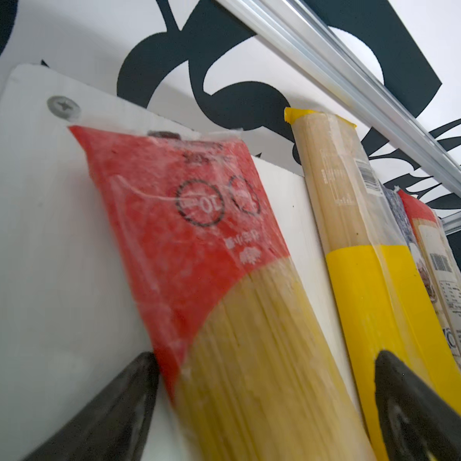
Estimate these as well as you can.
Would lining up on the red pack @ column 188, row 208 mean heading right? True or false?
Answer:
false
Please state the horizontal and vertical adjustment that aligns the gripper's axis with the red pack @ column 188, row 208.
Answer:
To line the gripper up with the red pack @ column 188, row 208 in its own frame, it should move 0.030m to the left and 0.045m up.
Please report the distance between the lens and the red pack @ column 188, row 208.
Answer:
Along the camera's viewing axis, the red pack @ column 188, row 208 is 0.105m out.
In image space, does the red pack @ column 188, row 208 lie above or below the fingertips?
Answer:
In the image, the red pack @ column 188, row 208 is above the fingertips.
